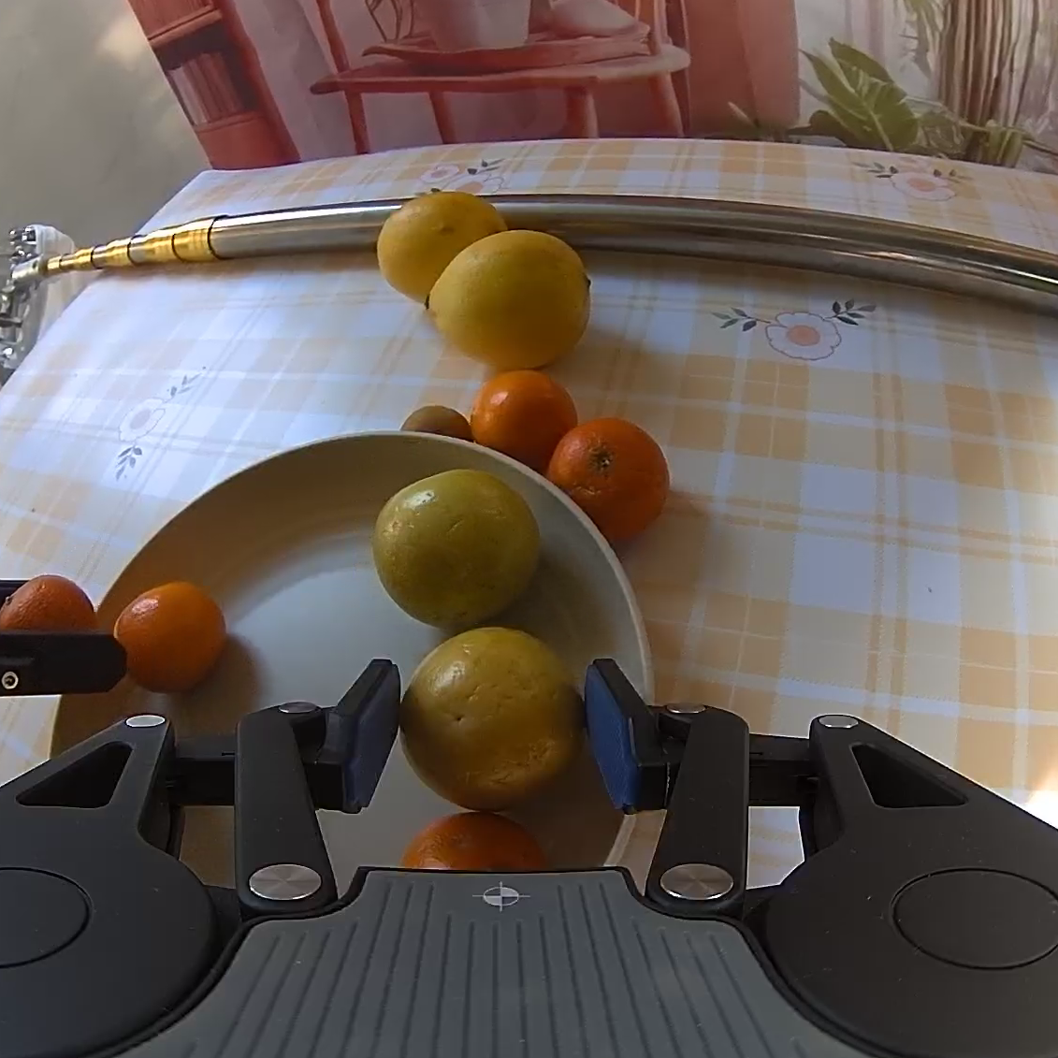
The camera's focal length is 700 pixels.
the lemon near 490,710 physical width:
37 millimetres
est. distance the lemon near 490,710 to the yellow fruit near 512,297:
163 millimetres
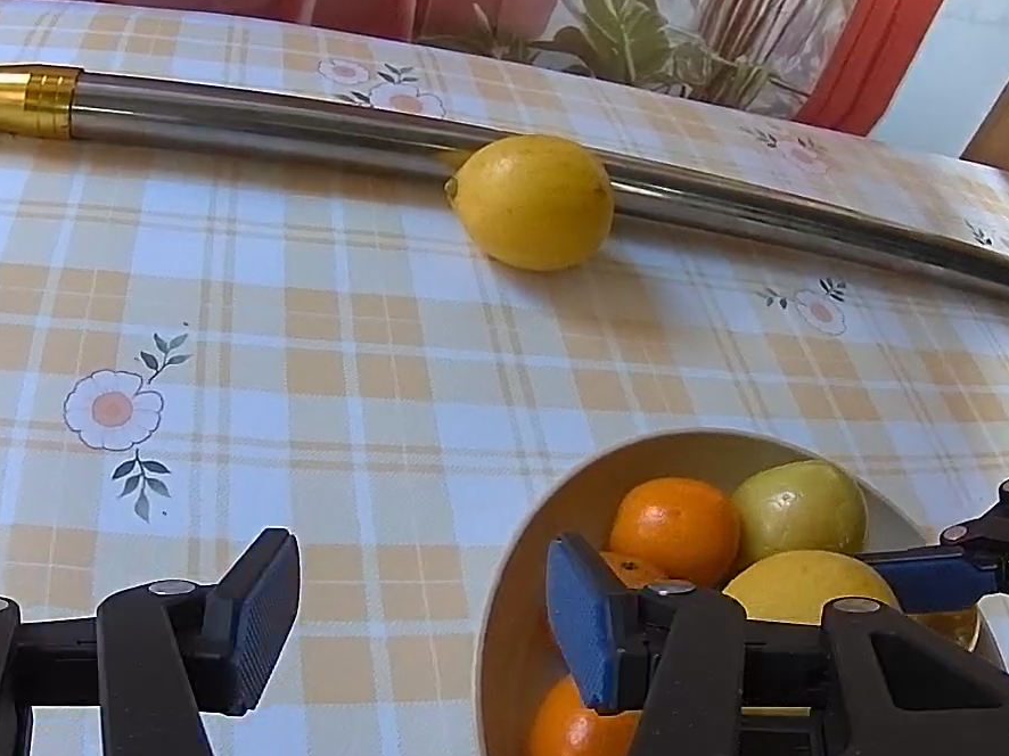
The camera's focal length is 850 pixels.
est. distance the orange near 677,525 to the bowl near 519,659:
64 millimetres
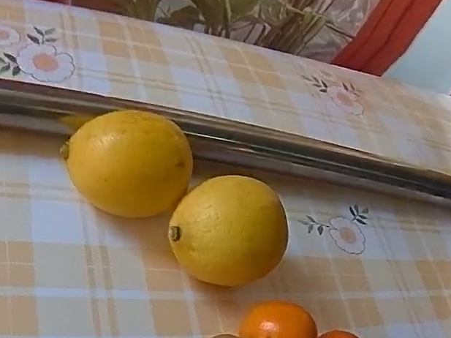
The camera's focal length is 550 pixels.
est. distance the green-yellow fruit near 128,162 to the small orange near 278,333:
108 millimetres
